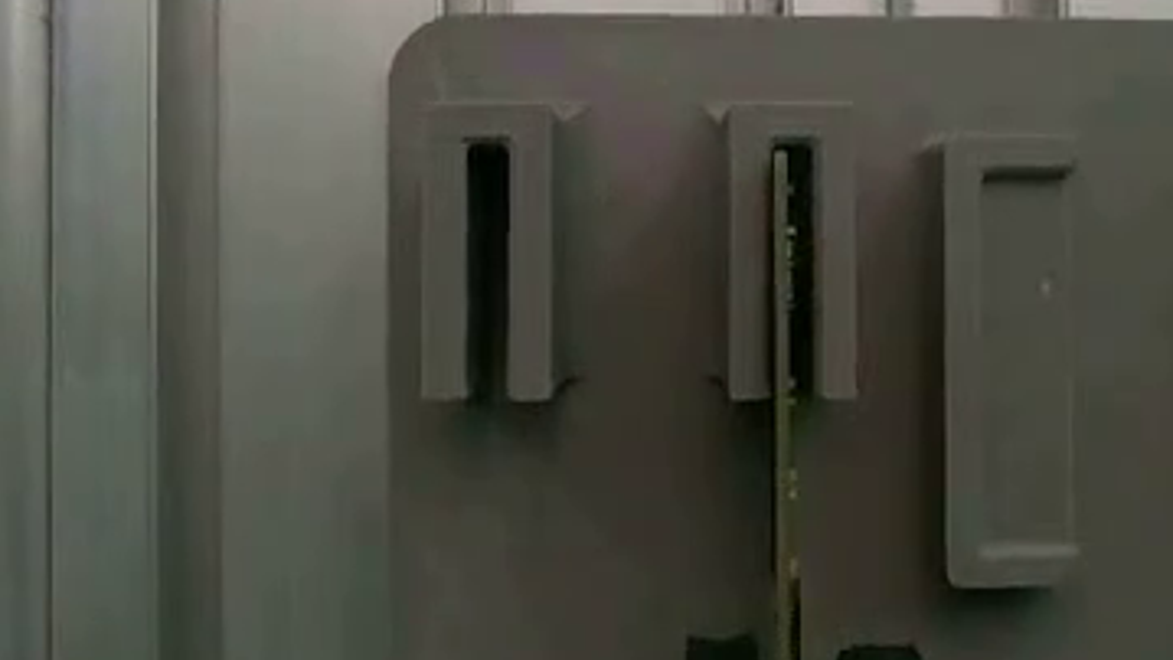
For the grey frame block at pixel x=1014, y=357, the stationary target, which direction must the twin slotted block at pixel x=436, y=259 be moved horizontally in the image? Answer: right
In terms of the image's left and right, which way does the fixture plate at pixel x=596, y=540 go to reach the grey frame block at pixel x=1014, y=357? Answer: right
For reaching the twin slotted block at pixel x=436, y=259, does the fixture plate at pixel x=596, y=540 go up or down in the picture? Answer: up
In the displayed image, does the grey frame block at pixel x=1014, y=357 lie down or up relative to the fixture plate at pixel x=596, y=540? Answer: up
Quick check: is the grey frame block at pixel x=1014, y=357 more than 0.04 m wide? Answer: no
